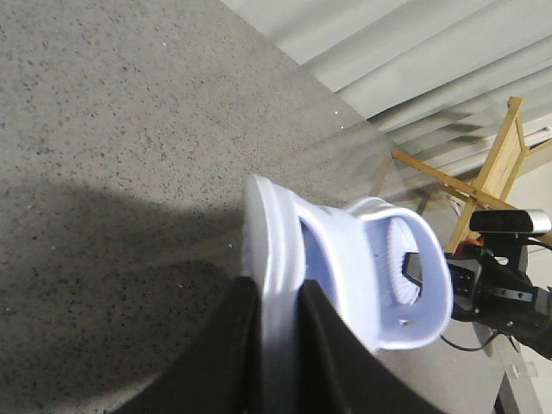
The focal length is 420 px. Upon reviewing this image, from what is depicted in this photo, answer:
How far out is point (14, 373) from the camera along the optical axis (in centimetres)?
17.9

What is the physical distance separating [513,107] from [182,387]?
0.98 meters

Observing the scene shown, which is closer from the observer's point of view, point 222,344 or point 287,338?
point 222,344

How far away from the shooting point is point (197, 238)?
0.31m

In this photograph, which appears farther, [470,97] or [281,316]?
[470,97]

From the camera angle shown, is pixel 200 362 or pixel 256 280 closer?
pixel 200 362

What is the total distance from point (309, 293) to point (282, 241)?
3.3 cm

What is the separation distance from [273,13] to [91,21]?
295mm

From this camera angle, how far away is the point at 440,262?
0.964ft

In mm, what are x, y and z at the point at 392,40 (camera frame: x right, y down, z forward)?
(175, -225, 643)

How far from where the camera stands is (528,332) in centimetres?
38.9

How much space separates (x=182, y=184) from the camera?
31.5 centimetres

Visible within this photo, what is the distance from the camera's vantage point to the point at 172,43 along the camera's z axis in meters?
0.37

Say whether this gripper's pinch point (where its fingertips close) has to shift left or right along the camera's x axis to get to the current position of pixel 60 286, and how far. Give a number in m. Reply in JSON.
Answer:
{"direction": "left", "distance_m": 0.105}

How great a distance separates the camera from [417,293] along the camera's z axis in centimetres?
35.2

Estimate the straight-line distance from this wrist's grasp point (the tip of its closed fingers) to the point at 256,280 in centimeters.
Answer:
1.2

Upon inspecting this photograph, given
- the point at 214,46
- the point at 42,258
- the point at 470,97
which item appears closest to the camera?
the point at 42,258

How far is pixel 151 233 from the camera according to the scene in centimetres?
27.2

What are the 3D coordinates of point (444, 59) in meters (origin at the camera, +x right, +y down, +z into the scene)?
(0.292, -0.226, 0.744)

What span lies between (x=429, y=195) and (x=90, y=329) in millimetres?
1106

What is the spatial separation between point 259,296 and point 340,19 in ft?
1.71

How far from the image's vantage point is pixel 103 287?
0.23 meters

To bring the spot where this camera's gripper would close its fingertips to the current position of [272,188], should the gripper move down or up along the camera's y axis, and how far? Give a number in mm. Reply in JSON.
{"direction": "up", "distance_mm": 34}

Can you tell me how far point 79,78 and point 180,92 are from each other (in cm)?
9.8

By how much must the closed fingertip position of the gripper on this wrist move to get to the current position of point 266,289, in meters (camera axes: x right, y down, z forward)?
(-0.003, -0.005, 0.004)

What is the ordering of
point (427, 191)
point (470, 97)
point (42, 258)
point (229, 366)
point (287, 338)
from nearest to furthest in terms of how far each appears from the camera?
1. point (229, 366)
2. point (287, 338)
3. point (42, 258)
4. point (470, 97)
5. point (427, 191)

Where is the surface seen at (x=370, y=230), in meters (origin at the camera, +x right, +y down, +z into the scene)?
(0.070, 0.030, 0.317)
